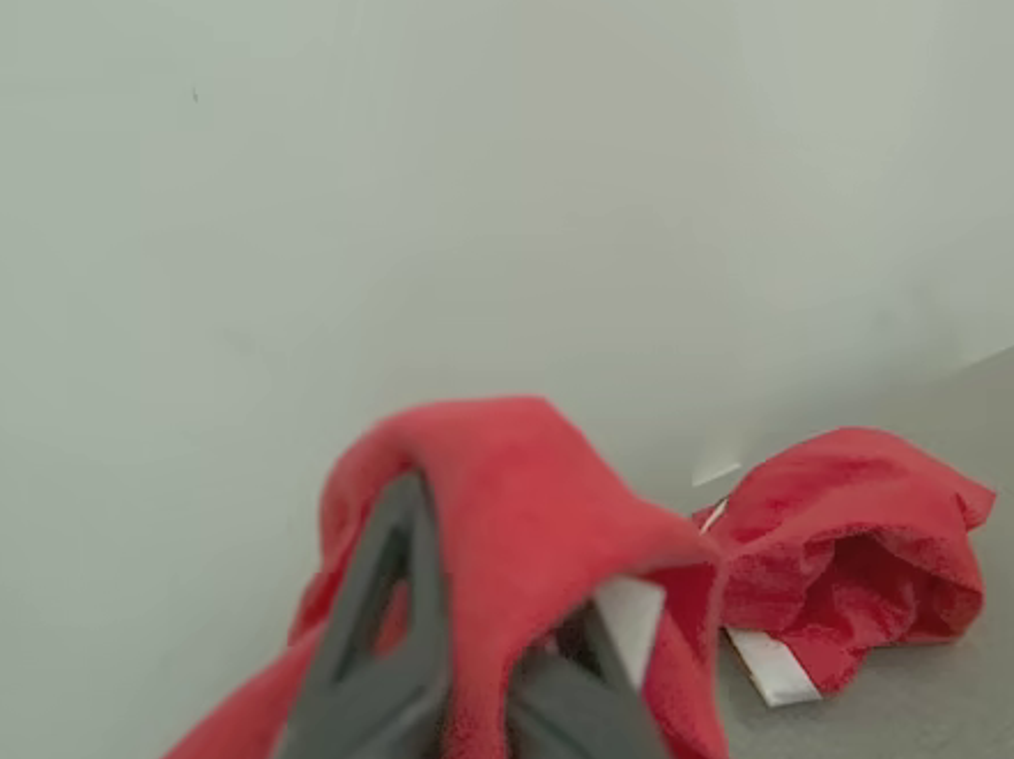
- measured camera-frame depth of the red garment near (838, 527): 21.8 inches
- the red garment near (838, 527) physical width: 5.4 inches
